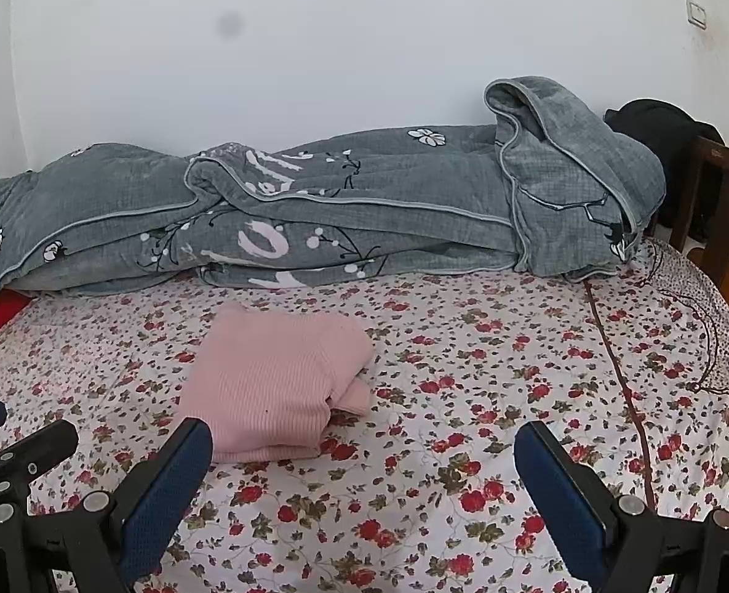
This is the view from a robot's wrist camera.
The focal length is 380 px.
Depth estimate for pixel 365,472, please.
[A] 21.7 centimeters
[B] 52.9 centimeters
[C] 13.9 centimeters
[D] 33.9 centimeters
[D]
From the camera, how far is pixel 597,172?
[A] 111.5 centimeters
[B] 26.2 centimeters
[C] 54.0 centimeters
[C]
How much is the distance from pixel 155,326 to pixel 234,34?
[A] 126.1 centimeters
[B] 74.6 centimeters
[B]
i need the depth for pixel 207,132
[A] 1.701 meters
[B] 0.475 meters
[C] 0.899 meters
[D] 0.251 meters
[C]
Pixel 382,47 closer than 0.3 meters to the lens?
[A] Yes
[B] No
[B]
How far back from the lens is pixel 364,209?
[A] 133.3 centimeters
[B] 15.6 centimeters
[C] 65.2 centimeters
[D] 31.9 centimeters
[C]
